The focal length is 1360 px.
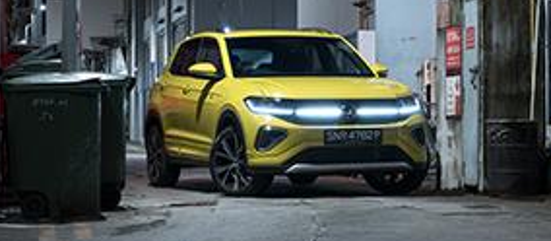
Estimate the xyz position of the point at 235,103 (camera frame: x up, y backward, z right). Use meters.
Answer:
(0.16, -13.50, -0.39)

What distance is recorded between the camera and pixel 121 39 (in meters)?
50.9

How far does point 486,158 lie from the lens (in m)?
14.4

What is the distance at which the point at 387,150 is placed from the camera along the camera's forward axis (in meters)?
13.5

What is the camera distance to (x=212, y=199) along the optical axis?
13.6 meters

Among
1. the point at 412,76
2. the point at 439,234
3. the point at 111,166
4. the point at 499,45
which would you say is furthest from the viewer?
the point at 412,76

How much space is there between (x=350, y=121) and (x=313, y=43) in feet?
6.03

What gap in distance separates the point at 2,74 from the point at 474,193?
5.46m

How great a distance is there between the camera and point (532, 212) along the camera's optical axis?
39.1 feet

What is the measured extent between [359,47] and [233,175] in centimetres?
883

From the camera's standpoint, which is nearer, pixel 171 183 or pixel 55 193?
pixel 55 193

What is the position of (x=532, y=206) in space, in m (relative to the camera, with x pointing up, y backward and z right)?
(-0.81, -12.71, 2.41)

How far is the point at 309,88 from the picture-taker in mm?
13454

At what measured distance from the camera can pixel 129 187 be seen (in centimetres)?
1580

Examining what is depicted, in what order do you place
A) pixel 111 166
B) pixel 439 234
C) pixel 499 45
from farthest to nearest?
pixel 499 45, pixel 111 166, pixel 439 234

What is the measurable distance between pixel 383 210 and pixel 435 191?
3522mm

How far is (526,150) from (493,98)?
2.89ft

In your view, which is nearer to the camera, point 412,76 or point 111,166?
point 111,166

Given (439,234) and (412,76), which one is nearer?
(439,234)

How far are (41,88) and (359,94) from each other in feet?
11.9

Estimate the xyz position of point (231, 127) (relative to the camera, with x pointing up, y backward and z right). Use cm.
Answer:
(-7, -1361, -43)

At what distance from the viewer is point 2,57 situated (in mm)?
14272

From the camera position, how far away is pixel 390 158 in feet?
44.4
